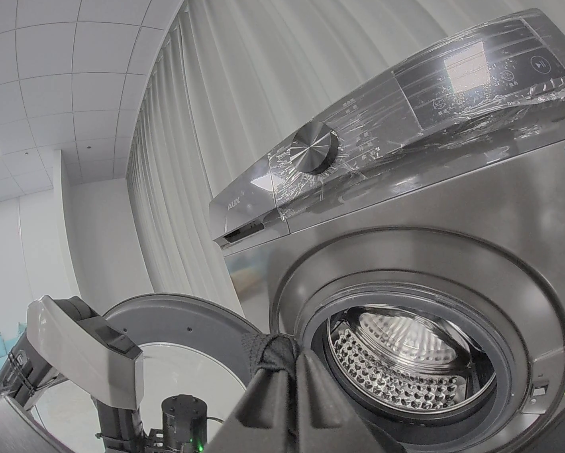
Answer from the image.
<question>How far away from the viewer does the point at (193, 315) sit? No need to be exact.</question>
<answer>Its depth is about 312 millimeters.</answer>
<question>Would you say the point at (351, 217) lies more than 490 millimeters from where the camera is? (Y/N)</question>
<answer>N</answer>
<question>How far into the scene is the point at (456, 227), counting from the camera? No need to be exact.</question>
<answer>About 154 millimeters.</answer>
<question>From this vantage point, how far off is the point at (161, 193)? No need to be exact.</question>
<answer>Close to 1932 millimeters.</answer>
